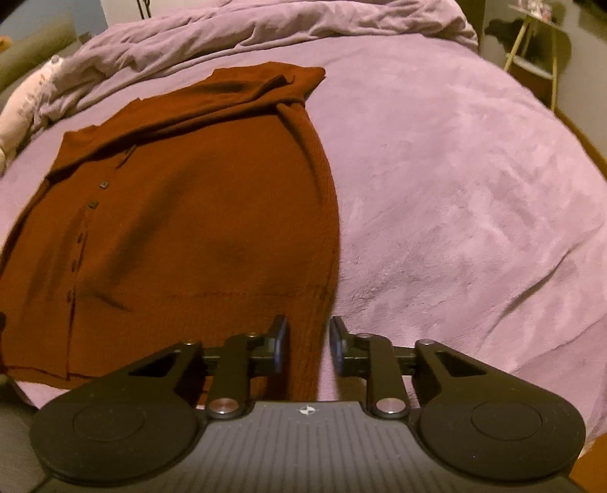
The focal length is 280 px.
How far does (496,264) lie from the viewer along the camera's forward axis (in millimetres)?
157

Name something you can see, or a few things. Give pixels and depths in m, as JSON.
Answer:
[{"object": "rumpled duvet", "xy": [265, 27], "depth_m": 0.517}]

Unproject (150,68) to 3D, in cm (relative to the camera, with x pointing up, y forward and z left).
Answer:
(50.4, 54.3, 42.3)

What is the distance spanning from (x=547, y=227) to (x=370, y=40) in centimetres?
55.7

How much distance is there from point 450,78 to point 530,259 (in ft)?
1.14

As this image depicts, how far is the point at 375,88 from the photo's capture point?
32.1 centimetres

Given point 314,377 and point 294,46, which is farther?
point 294,46

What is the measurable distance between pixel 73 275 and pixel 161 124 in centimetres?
21.6

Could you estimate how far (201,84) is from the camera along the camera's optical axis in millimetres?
353

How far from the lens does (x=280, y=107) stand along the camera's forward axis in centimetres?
27.9

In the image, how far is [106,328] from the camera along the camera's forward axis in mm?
151

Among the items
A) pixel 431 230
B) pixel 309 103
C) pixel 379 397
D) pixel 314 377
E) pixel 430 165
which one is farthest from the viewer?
pixel 309 103

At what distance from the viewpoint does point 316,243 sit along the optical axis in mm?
177

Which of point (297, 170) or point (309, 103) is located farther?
point (309, 103)

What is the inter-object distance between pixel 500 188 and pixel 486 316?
0.391ft

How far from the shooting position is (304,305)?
0.14m

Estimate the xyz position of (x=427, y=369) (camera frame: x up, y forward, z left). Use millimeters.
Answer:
(-34, 74, -36)

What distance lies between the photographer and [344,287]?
0.16m
